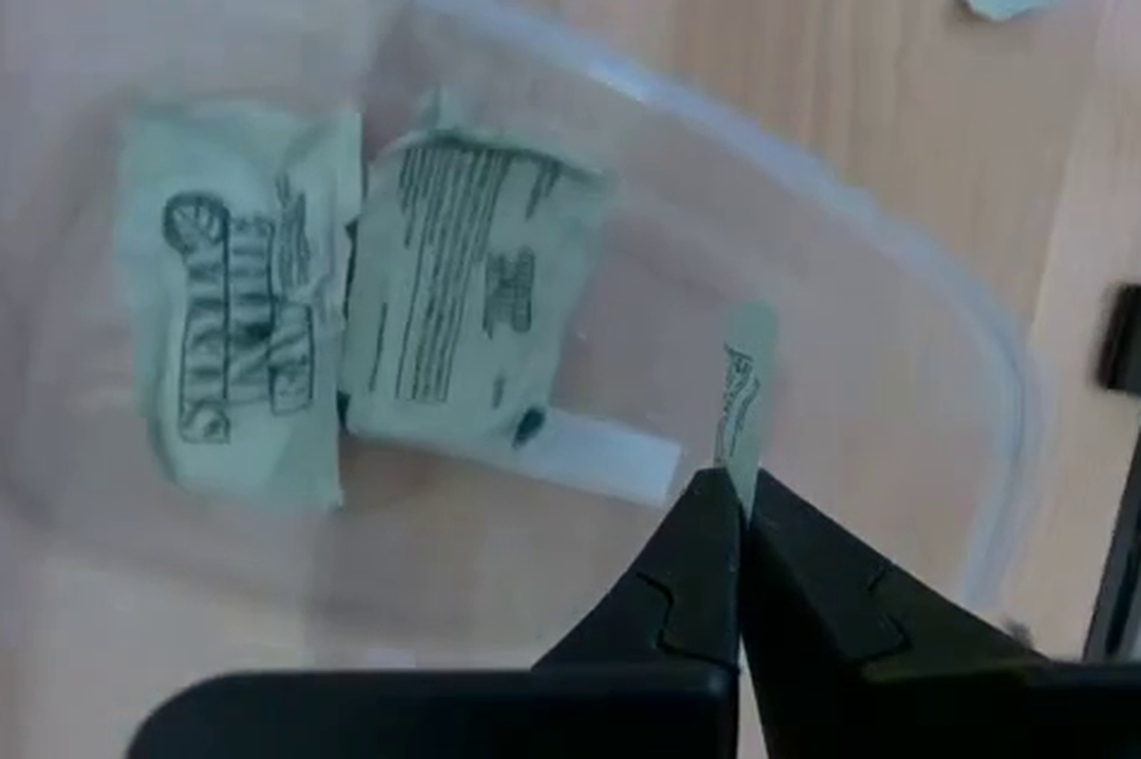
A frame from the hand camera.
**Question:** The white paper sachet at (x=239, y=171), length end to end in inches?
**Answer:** about 2.1 inches

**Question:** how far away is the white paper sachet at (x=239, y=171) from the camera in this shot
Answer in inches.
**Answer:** about 4.0 inches

